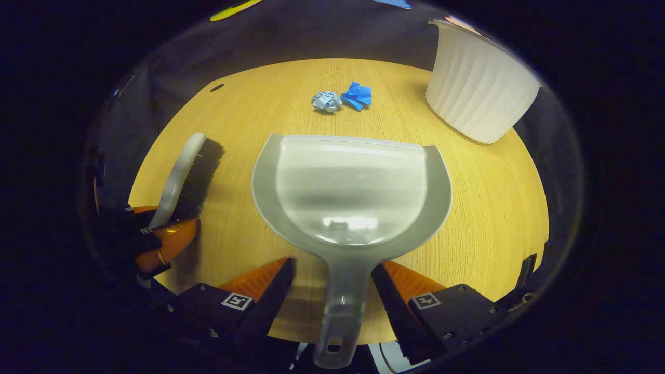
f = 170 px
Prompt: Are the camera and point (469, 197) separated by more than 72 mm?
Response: yes

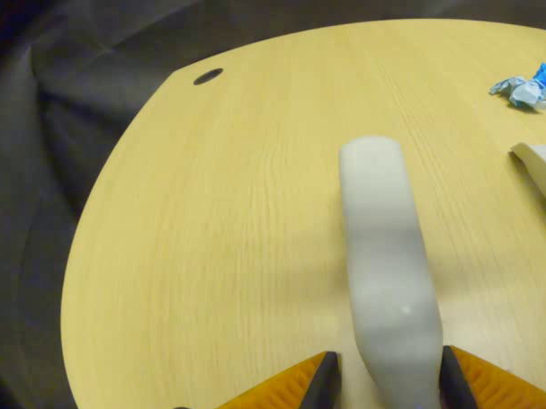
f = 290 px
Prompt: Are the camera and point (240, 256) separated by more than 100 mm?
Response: yes

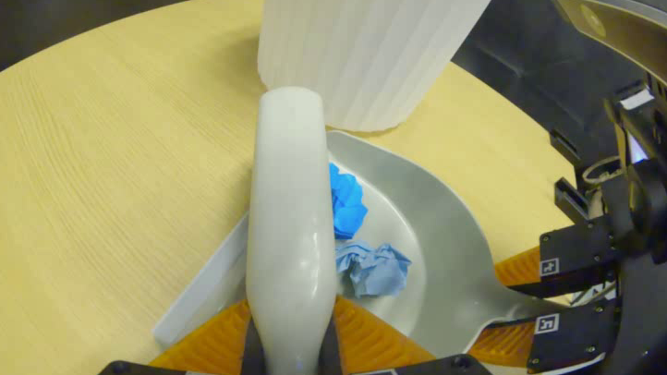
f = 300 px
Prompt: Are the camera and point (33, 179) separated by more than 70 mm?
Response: yes

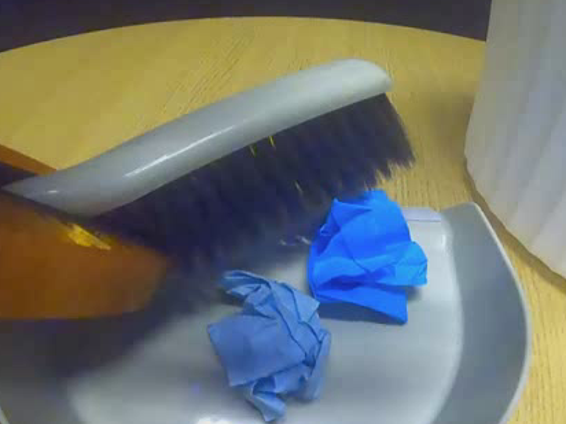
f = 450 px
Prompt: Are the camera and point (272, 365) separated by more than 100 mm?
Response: yes

